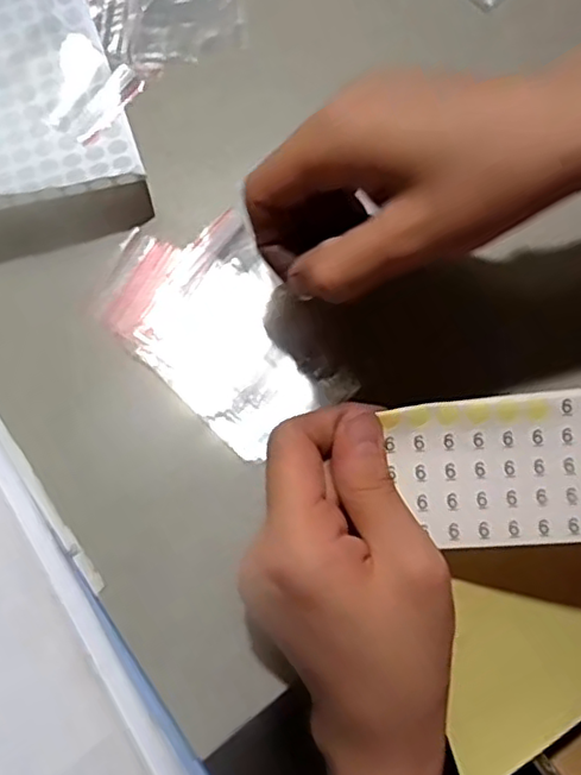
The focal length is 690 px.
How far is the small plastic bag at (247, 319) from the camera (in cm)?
32.9
